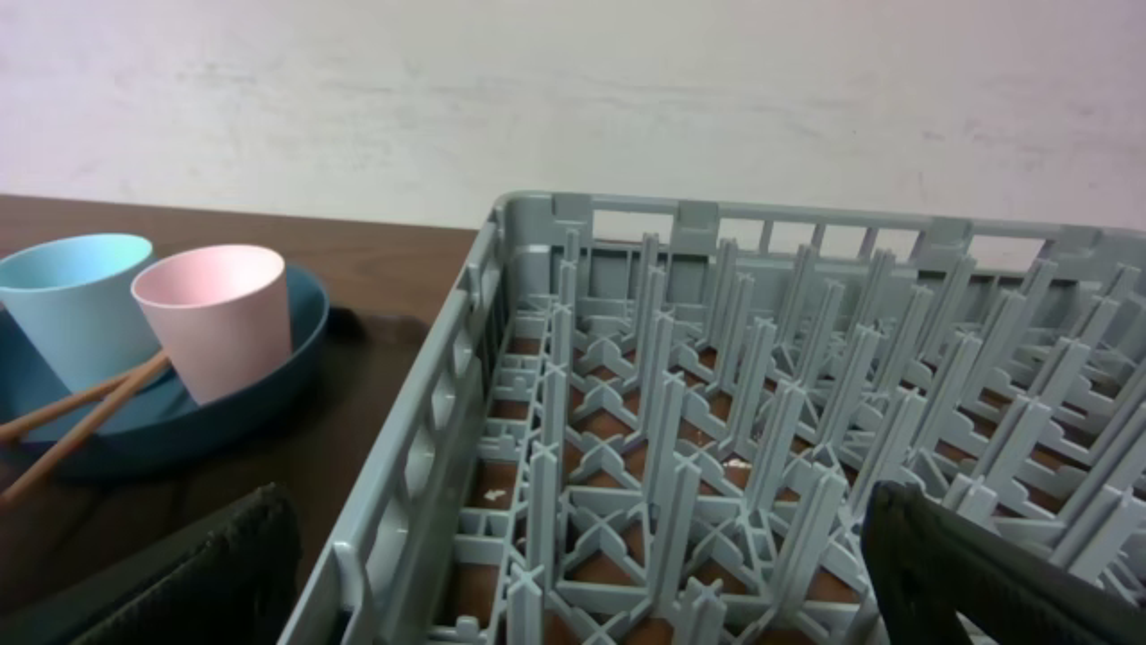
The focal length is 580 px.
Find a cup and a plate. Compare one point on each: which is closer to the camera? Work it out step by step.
Cup: pixel (237, 328), depth ≈ 31.2 cm
Plate: pixel (162, 430), depth ≈ 28.3 cm
Depths: 28.3 < 31.2
Answer: plate
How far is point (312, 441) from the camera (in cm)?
34.0
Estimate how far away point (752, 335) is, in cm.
31.6
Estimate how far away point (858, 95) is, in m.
0.52
